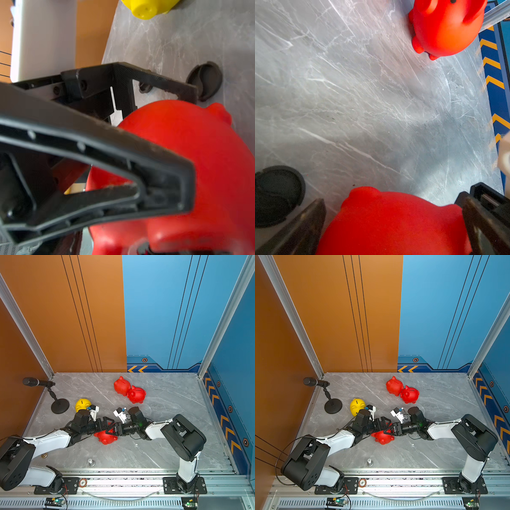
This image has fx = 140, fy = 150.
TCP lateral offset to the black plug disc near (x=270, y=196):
left 3.4 in
